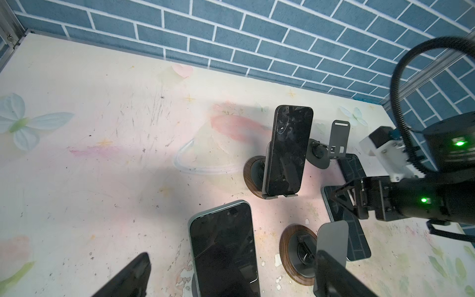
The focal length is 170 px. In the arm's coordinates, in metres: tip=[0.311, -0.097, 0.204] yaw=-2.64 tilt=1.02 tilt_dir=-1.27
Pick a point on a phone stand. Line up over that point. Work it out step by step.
Phone stand: pixel (319, 156)
Where the gripper would land: (203, 262)
Error right in the picture ≈ 0.308 m
Error up in the picture ≈ 0.228 m
Picture right, in the arm's axes = (cos(yaw), sin(yaw)) = (cos(-2.64), sin(-2.64)) = (-0.877, -0.481)
Picture up, in the arm's axes = (-sin(yaw), cos(yaw)) = (0.481, -0.877)
Move = error right × picture right + error up × picture up = 0.308 × (-0.877, -0.481) + 0.228 × (0.481, -0.877) = (-0.160, -0.348) m
New position = tip + move = (0.311, -0.097) + (-0.160, -0.348) = (0.151, -0.445) m
Length of the move = √((-0.160)² + (-0.348)²) = 0.383 m
Lined up to begin with (within 0.02 m)? 0.383 ≥ 0.02, so no
